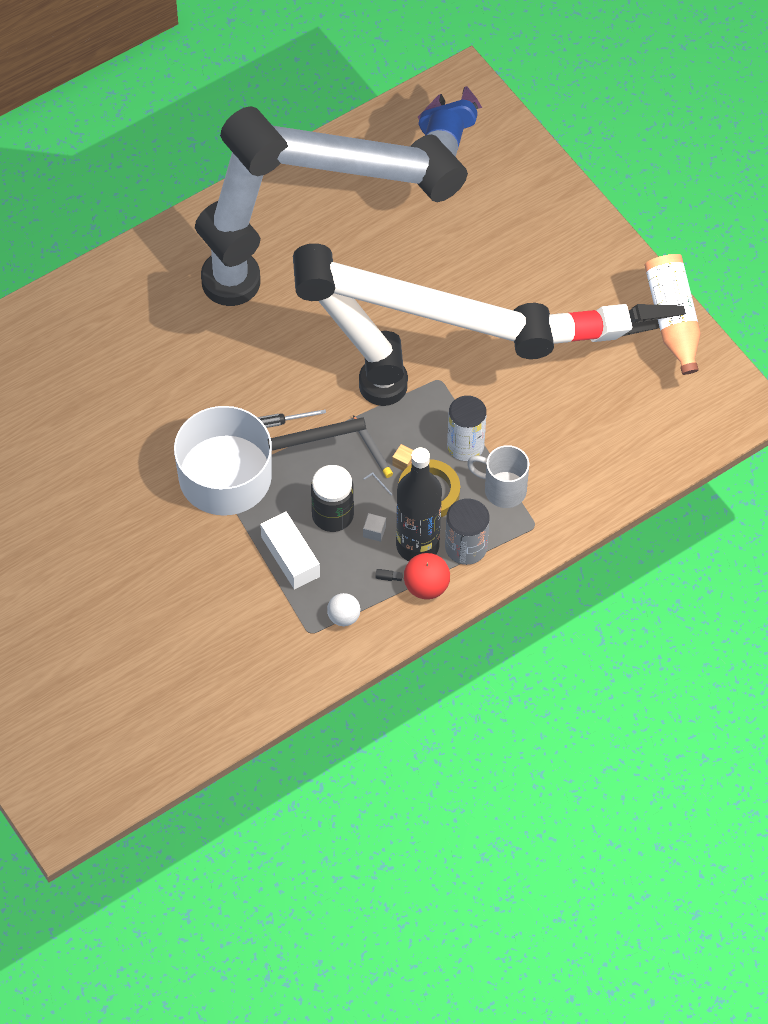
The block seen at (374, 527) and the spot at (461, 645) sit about 1.0 m from each other.
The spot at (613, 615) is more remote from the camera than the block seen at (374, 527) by 1.0 m.
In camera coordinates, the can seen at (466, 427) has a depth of 5.0 m.
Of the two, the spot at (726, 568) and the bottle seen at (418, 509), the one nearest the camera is the bottle seen at (418, 509).
